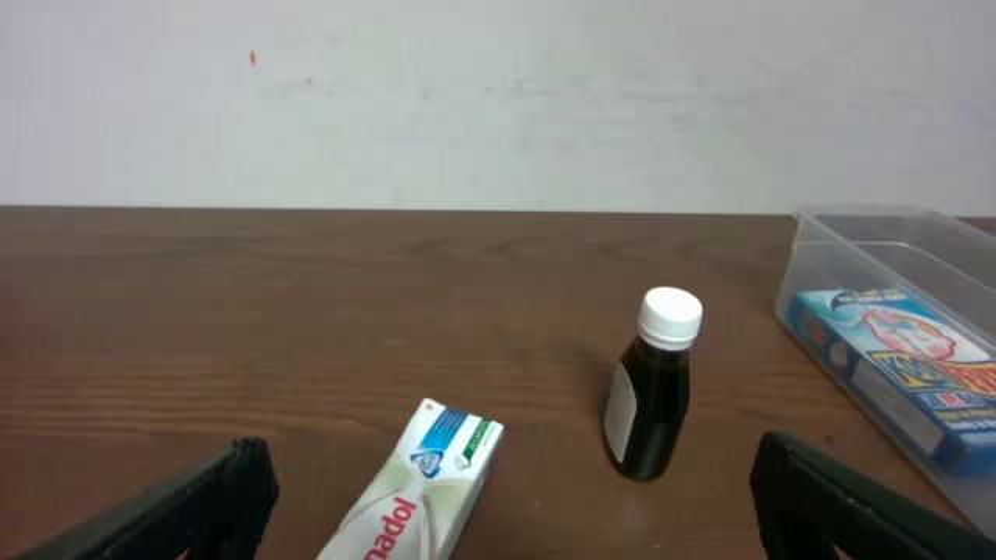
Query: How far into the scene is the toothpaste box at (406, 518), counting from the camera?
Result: The camera is 23.4 centimeters from the toothpaste box at (406, 518).
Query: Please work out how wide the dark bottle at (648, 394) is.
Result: Around 4.1 centimeters, I'd say.
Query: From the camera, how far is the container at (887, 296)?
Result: 34.1 centimeters or so.
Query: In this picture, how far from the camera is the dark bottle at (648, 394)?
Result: The camera is 26.5 centimeters from the dark bottle at (648, 394).
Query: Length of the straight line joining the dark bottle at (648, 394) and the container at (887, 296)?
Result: 20.7 centimeters
